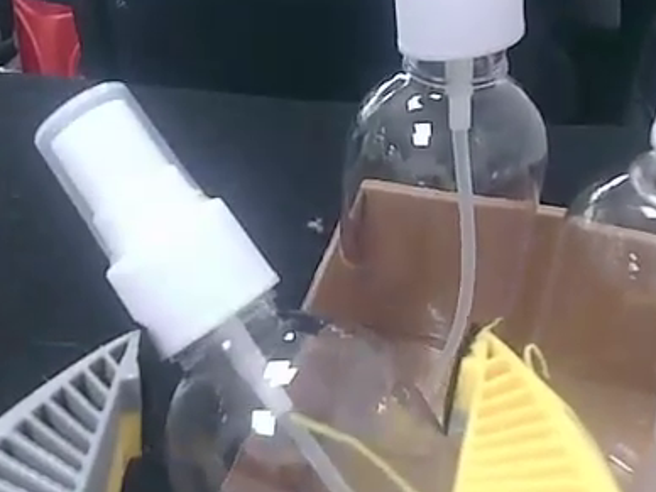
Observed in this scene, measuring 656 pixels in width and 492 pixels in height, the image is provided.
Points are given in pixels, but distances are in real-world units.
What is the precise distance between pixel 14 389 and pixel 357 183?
0.422ft

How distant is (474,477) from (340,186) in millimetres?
219

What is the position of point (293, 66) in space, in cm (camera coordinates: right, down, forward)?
(-2.3, -11.8, 50.6)

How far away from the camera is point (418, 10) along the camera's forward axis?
142 mm

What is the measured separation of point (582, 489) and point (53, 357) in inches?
7.14

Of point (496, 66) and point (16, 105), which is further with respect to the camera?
point (16, 105)

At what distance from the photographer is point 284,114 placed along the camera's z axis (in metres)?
0.351

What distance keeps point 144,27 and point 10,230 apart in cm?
30.0

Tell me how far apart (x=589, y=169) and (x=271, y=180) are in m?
0.124

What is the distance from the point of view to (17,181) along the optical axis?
308mm

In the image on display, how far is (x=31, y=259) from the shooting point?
270 mm

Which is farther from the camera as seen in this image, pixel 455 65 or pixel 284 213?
pixel 284 213

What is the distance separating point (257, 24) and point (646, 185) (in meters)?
0.406

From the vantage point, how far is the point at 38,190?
0.303 metres

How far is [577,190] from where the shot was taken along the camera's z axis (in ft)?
1.000

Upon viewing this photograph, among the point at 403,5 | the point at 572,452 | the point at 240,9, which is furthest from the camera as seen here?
the point at 240,9

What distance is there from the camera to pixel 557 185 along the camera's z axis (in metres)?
0.307

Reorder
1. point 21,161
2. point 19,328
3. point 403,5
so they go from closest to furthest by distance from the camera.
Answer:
1. point 403,5
2. point 19,328
3. point 21,161

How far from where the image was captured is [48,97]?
0.363 metres

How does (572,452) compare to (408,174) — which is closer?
(572,452)

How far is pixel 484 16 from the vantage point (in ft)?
0.462

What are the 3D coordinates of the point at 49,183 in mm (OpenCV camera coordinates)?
(-115, -26, 307)

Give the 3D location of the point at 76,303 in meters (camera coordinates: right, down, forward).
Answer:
(-0.085, 0.020, 0.253)
